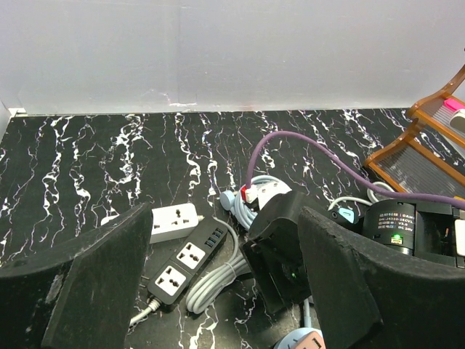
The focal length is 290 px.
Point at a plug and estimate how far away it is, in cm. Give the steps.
Pixel: (189, 259)
Opposite edges: (157, 298), (221, 223)
Size in the image = √((221 − 157)² + (298 − 223)²) = 99 px
Actual size ≈ 15.4 cm
Depth = focal length × actual size / size in the image = 290 × 15.4 / 99 = 45.1 cm
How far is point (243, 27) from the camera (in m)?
0.622
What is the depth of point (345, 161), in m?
0.678
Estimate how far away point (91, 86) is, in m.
0.655
